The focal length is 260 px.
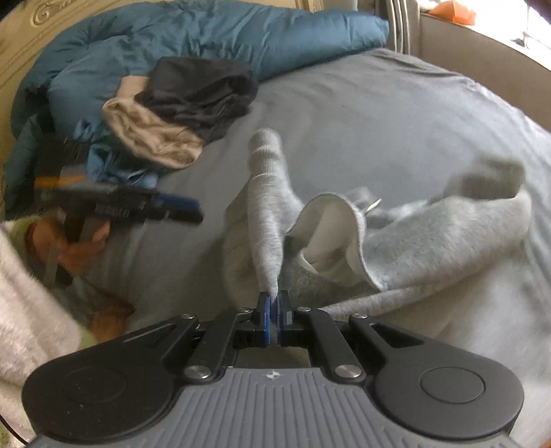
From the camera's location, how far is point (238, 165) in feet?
1.376

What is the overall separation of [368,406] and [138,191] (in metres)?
0.332

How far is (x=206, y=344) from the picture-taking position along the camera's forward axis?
7.3 centimetres

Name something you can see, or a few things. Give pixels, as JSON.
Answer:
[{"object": "grey sweatshirt", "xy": [430, 241]}]

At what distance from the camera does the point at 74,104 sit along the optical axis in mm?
464

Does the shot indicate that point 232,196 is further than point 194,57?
No

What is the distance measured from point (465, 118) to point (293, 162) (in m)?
0.417

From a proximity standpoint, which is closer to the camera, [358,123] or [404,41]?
[358,123]

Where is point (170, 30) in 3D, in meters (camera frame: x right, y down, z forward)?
(-0.300, -0.589, 0.507)

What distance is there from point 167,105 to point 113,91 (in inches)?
9.46

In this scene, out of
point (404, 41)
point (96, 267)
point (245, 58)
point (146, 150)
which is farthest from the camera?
point (404, 41)

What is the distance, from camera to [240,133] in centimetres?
48.0

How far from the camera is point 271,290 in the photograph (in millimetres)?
122

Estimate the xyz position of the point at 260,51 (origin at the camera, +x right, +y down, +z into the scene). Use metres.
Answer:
(-0.040, -0.489, 0.547)

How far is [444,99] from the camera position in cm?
45.8

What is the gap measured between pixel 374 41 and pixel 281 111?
0.603m

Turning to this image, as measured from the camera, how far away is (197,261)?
32.3cm

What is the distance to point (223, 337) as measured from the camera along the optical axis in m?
0.076
